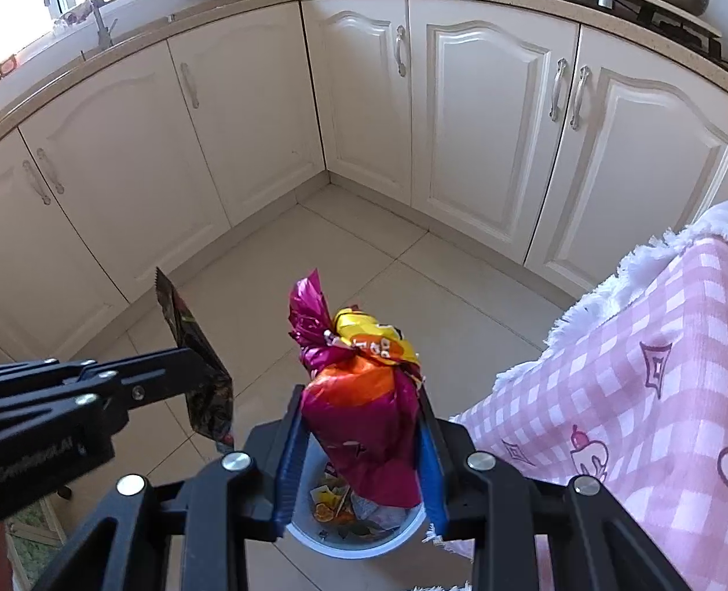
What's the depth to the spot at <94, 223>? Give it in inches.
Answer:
29.3 inches from the camera.
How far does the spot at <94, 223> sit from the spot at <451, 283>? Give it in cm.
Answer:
The distance is about 102.8 centimeters.
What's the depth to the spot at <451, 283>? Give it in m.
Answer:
1.020 meters, roughly.
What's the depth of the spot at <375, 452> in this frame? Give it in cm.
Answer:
Its depth is about 9.8 centimeters.
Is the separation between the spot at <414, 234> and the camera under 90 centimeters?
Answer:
nope
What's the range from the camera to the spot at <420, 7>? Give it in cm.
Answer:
That's 61.4 centimeters.
